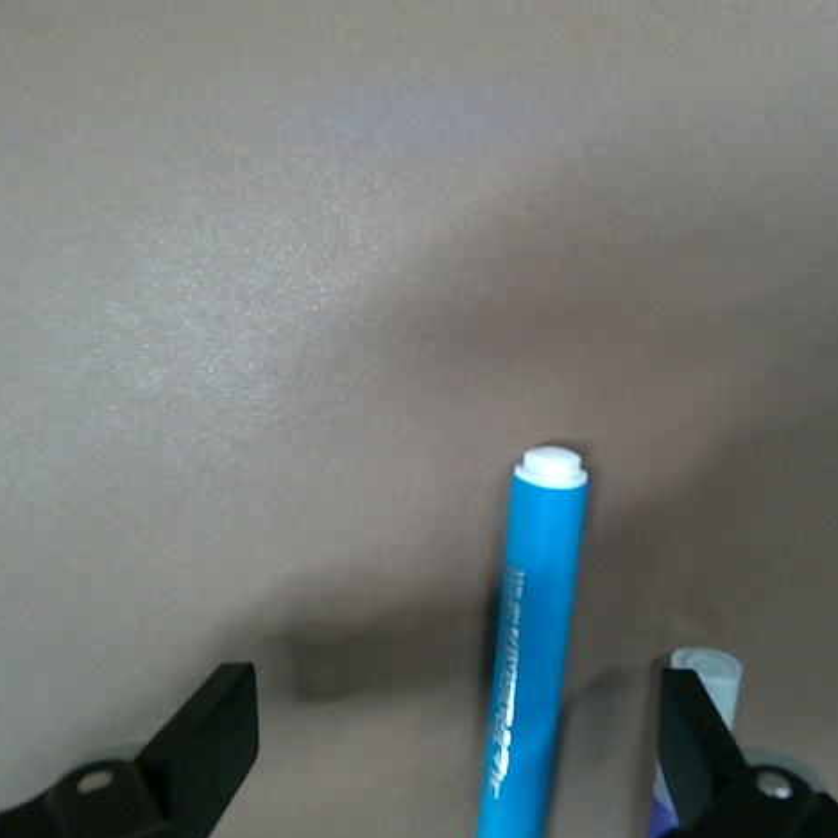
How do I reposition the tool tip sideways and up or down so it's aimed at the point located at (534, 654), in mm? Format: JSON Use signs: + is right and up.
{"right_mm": 16, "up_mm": 13}
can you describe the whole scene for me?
a bright blue marker with a white end and silvery lettering lies on a plain grayish-brown surface. to its right, a whitish and purple pen-like object is partly hidden behind one of the black gripper fingers. the two fingers poke in from the bottom corners, and soft shadows fall across the surface.
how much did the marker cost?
i can't tell its price from the photo.
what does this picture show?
it shows a blue marker and a partly hidden whitish and purple pen-like item on a plain grayish-brown surface, with black gripper fingers at the bottom corners.
